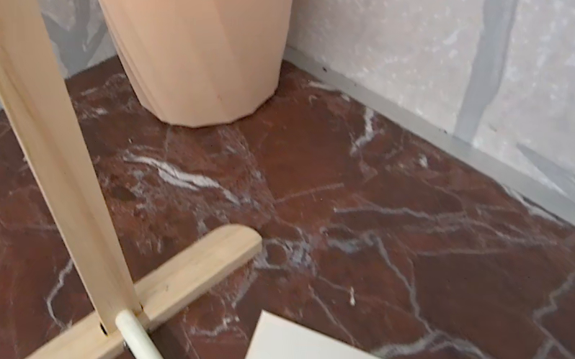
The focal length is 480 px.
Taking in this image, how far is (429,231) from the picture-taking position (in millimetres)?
391

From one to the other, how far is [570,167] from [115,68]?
44.3 cm

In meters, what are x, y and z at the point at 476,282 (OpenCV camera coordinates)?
(0.120, 0.061, 0.364)

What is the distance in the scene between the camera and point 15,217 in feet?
1.27

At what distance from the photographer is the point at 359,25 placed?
0.50 m

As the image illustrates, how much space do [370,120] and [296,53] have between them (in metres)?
0.16

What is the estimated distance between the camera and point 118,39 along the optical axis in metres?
0.41

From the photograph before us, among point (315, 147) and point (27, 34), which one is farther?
point (315, 147)

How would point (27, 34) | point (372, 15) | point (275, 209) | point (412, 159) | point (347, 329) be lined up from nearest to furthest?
point (27, 34) → point (347, 329) → point (275, 209) → point (412, 159) → point (372, 15)

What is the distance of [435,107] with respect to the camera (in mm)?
489

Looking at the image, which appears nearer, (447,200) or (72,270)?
(72,270)

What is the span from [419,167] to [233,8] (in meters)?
0.20

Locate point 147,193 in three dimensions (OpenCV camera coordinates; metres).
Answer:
(-0.124, 0.011, 0.410)

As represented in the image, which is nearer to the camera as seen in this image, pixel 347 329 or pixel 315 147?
pixel 347 329

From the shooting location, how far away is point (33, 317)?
0.33m

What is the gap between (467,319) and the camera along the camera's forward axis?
346mm

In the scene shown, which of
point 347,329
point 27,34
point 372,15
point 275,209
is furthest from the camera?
point 372,15

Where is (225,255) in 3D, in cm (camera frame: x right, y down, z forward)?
(-4.8, 5.1, 35.7)

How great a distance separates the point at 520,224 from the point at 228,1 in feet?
0.86

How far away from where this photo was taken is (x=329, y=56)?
1.827 ft

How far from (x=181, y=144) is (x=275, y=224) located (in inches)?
4.94

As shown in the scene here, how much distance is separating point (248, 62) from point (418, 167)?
0.539ft

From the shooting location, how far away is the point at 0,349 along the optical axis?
1.030 feet
